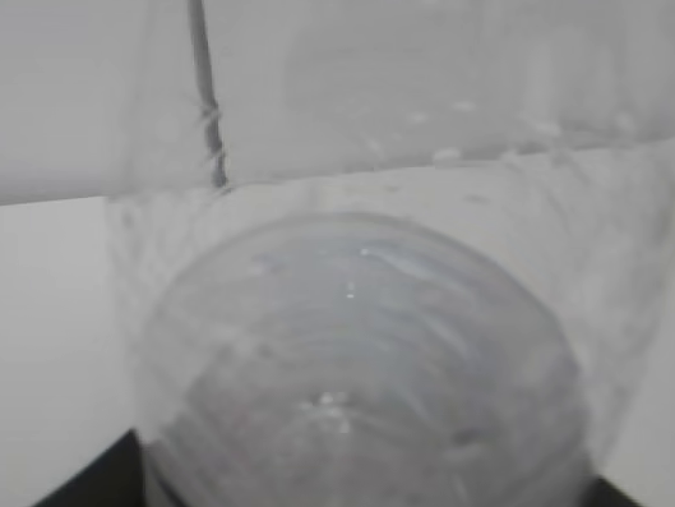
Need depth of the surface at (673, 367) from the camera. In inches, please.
9.7 in
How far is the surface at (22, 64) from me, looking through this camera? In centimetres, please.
30.2 cm
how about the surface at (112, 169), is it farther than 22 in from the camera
no
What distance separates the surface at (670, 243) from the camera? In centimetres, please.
30.8 cm
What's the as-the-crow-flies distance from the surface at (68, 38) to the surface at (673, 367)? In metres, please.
0.300 m
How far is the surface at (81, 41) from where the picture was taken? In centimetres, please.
29.9 cm
